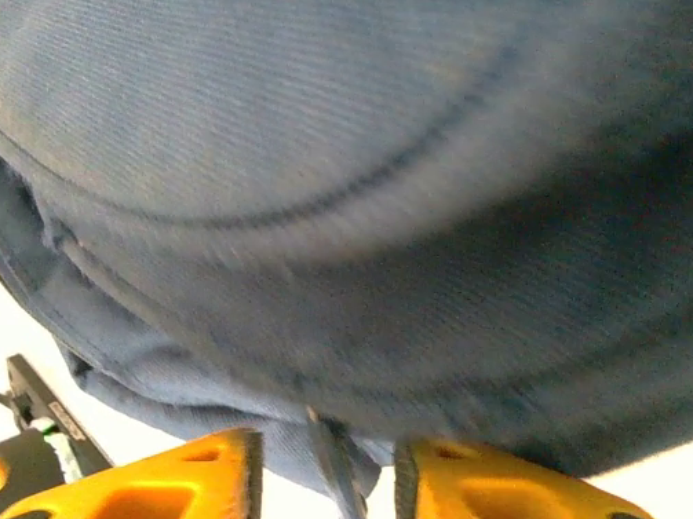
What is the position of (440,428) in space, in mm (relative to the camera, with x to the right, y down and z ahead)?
(15, 26, 85)

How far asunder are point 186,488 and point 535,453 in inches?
1.93

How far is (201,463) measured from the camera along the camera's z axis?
2.94 inches

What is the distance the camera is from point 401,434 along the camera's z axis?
87 mm

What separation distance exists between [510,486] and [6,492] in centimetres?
37.8

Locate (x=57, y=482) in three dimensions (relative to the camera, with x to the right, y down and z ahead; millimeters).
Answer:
(-194, 150, 355)

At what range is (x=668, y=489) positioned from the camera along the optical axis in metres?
0.120

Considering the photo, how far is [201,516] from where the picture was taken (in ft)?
0.204

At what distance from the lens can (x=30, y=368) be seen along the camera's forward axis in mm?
420

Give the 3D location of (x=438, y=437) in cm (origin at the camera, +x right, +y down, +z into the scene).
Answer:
(1.4, 2.8, 8.5)

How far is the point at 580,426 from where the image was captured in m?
0.078

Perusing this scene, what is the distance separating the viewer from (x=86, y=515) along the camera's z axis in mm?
62

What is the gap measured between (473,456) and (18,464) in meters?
0.376

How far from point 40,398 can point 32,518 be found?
1.301 feet

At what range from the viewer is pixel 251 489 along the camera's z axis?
8.3 centimetres

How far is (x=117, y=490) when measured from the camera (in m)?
0.068
